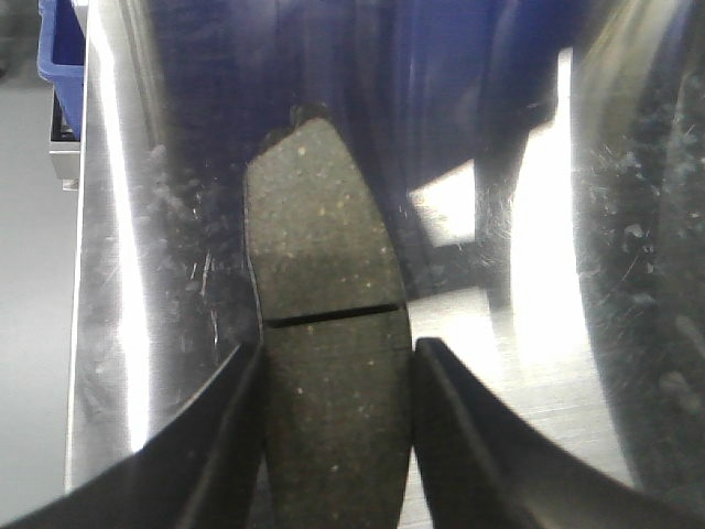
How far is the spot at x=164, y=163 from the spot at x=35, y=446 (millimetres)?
Looks like 857 millimetres.
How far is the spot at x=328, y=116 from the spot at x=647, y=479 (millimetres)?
Looks like 241 millimetres.
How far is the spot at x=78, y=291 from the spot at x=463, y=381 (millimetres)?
Looks like 218 millimetres.
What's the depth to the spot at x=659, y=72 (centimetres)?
About 35.9 centimetres.
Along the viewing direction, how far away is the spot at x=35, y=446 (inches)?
About 36.7 inches from the camera.
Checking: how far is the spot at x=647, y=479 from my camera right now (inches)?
9.2 inches.
